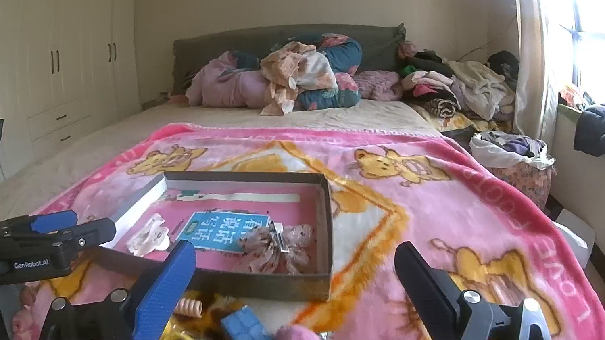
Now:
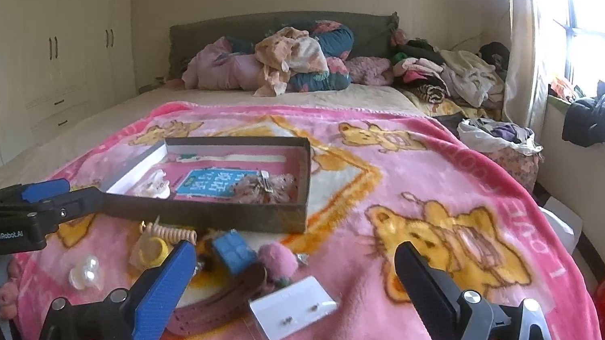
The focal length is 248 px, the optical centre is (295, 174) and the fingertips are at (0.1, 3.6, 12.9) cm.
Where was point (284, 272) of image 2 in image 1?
out of view
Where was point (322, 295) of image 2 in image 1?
out of view
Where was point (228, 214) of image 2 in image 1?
[238, 281]
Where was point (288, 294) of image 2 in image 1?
out of view
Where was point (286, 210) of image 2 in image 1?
[307, 280]
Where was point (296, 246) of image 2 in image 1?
[319, 319]
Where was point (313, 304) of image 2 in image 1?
out of view
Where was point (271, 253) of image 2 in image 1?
out of view
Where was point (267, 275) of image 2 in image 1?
out of view
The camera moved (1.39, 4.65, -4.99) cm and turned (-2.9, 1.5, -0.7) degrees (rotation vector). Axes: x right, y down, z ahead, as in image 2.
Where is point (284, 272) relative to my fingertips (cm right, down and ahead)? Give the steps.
Same point in image 1: out of view, so can't triangulate
Depth by eye ≈ 20.5 cm
Right of the camera ≈ -1.0 cm
Down from the camera ≈ 8.5 cm
Offset = (right, down, depth) - fingertips = (-1.0, 8.5, 20.5) - (0.1, 3.6, 12.9) = (-1.1, 4.9, 7.6) cm
Would the fingertips close on that exact spot? no
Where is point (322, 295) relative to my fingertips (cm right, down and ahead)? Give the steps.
Same point in image 1: out of view, so can't triangulate
Depth by eye ≈ 18.8 cm
Right of the camera ≈ 2.3 cm
Down from the camera ≈ 10.1 cm
Offset = (right, down, depth) - fingertips = (2.3, 10.1, 18.8) - (0.1, 3.6, 12.9) = (2.2, 6.5, 5.9) cm
Would the fingertips close on that exact spot? no
